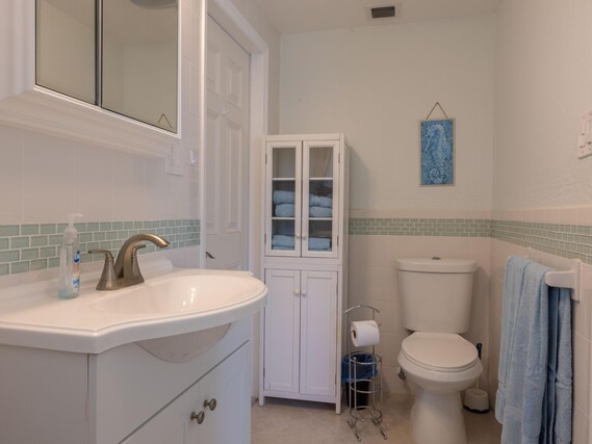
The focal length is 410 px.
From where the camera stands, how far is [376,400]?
2539mm

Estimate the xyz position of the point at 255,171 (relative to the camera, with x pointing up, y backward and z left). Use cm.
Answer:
(31, -247, 25)

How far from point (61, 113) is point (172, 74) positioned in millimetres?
558

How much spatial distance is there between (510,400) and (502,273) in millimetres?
924

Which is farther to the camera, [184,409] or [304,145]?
[304,145]

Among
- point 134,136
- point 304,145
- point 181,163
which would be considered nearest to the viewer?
point 134,136

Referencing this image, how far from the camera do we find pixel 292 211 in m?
2.39

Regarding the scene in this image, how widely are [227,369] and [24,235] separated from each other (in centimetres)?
64

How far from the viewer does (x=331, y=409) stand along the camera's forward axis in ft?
7.85

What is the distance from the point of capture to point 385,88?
8.74 feet

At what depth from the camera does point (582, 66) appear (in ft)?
4.30

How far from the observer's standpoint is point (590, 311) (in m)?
1.20

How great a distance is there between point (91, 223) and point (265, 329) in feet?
4.81

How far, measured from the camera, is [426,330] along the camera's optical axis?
2357 millimetres

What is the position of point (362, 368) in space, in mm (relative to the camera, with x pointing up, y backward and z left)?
(-897, -2492, -406)

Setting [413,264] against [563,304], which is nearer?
[563,304]

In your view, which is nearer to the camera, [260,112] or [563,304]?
[563,304]

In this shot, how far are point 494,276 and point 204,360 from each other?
6.43 ft

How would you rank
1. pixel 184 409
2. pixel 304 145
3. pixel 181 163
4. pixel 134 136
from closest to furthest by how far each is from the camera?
pixel 184 409, pixel 134 136, pixel 181 163, pixel 304 145

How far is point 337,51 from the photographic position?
107 inches

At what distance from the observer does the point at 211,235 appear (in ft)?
6.56

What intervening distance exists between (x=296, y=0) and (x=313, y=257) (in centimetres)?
149

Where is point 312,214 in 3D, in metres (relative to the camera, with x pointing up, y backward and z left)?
(0.04, -2.37, -0.10)
